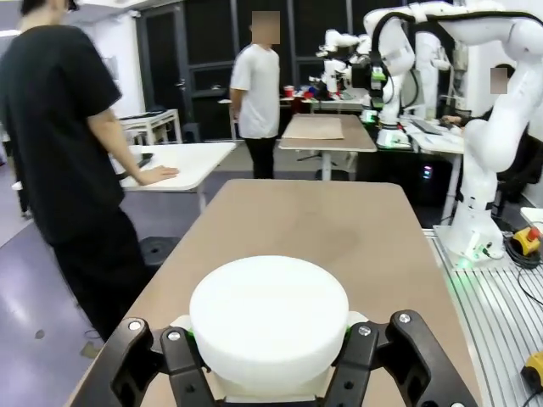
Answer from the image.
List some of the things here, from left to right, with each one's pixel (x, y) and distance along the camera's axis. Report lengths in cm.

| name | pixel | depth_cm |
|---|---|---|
| black stool | [155, 250] | 149.3 |
| red cup | [289, 90] | 393.2 |
| brown cardboard sheet | [314, 126] | 223.6 |
| brown cardboard sheet | [355, 138] | 194.7 |
| brown cardboard sheet | [369, 236] | 69.8 |
| laptop | [422, 125] | 217.2 |
| black computer tower | [424, 179] | 264.3 |

